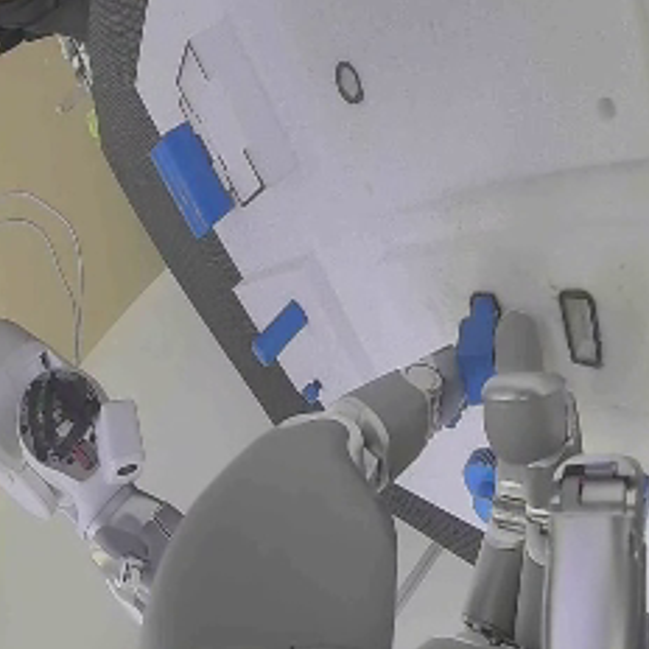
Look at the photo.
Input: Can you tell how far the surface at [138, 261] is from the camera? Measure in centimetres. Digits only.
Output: 155.3
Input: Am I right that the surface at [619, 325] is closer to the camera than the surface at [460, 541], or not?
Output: yes
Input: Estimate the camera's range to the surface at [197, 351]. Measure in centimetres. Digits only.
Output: 163.8
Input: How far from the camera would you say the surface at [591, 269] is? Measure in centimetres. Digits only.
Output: 8.6
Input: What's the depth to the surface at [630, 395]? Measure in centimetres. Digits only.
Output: 9.0
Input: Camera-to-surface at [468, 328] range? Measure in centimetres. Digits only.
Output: 12.1
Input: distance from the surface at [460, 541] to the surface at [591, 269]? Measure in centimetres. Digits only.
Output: 31.5
